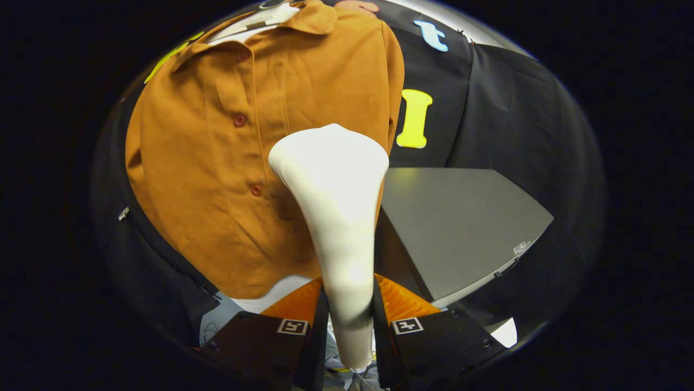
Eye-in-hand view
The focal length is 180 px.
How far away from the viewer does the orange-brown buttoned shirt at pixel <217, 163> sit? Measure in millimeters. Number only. 162
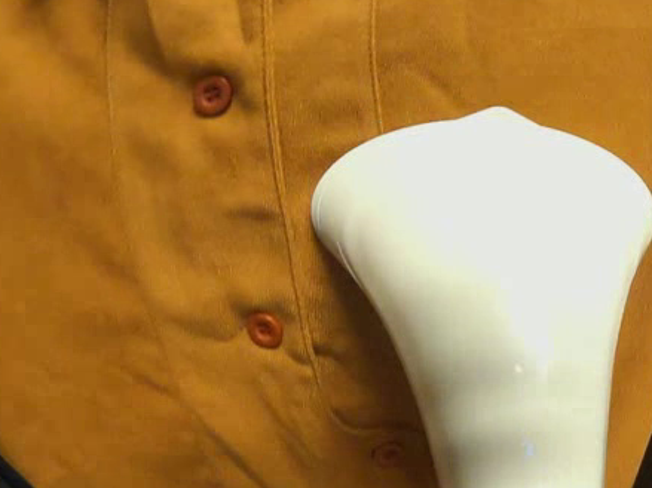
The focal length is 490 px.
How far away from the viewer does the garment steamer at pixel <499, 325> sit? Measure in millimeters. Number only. 106
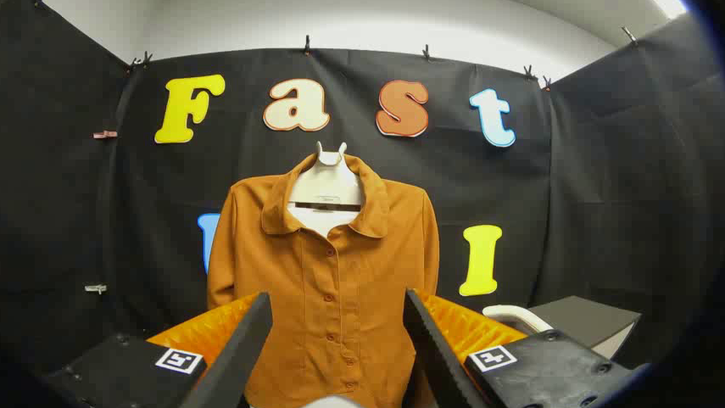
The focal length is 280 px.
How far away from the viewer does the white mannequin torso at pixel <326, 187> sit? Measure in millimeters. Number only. 515
